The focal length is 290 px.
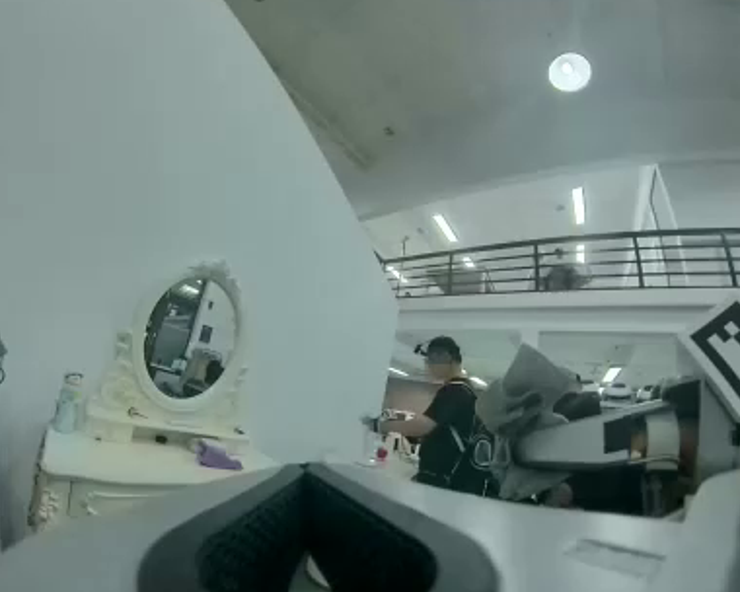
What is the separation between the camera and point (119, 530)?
0.04 metres

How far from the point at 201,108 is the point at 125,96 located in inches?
15.70

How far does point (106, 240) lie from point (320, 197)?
4.577ft

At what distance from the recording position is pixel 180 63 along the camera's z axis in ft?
3.66

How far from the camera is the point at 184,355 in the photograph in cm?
115.3

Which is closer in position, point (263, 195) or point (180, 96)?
point (180, 96)

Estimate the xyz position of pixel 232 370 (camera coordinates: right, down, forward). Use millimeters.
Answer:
(-666, 369, 1305)

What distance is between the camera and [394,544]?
0.06 m

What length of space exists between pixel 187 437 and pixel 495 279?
435.5 centimetres

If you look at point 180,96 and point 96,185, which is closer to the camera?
point 96,185

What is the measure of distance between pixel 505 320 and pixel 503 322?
3.7 centimetres

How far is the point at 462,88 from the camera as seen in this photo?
3846mm

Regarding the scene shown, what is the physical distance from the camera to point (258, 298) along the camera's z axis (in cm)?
147.2

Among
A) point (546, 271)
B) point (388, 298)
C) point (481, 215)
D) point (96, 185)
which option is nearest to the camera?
point (96, 185)

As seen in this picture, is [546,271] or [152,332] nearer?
[152,332]

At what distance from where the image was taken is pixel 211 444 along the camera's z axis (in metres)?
0.97

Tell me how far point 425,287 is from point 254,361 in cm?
390.1

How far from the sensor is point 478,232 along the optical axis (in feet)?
17.06

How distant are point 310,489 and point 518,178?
16.865ft

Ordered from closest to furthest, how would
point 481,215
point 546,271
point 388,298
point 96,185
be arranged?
point 96,185 < point 388,298 < point 546,271 < point 481,215

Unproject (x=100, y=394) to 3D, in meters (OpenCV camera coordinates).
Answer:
(-1.026, 0.374, 0.791)

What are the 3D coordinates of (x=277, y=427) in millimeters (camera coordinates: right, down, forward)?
(-505, 754, 1513)

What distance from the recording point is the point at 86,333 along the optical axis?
771mm
